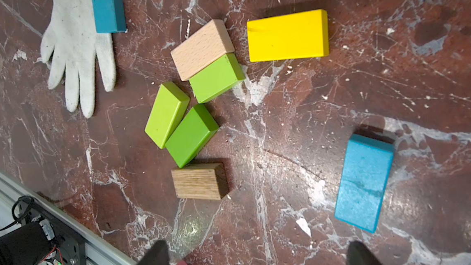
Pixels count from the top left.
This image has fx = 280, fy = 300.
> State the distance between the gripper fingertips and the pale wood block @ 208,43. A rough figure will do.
It measures 18 centimeters.
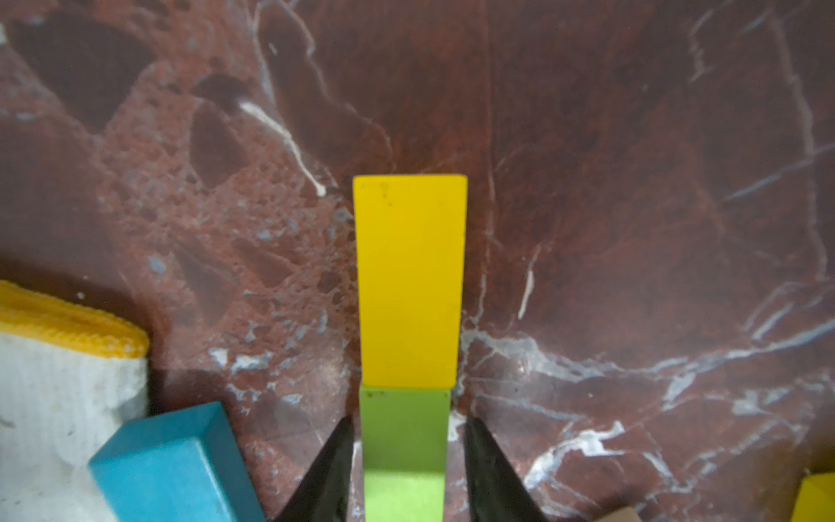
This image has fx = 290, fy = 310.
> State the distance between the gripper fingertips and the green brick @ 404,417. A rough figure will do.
It measures 2 centimeters.
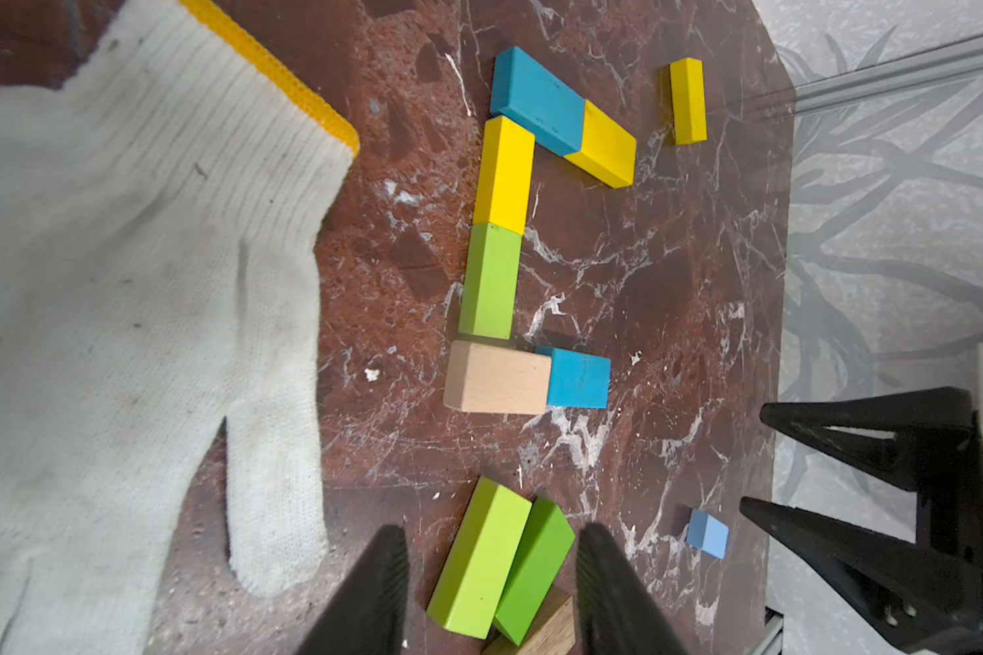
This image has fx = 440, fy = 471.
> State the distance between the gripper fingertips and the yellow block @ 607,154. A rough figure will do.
It measures 24 centimeters.
